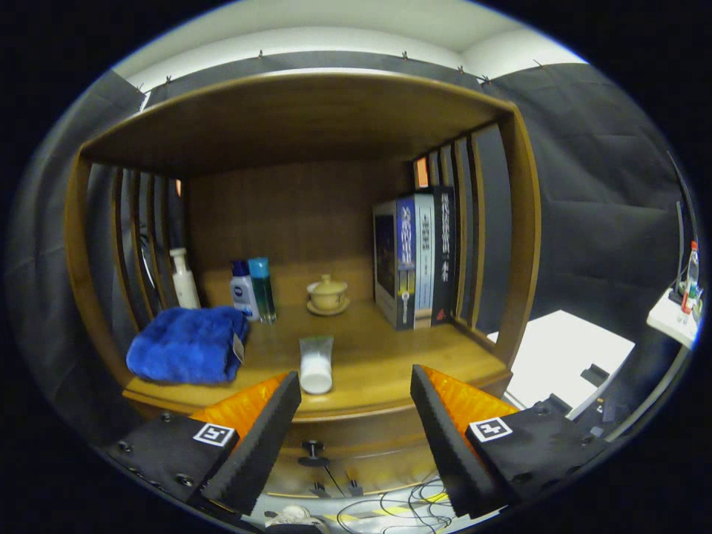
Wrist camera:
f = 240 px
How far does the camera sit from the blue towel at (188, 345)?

24.6 centimetres

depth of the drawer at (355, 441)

22.2 centimetres

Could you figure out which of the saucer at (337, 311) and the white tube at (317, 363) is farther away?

the saucer

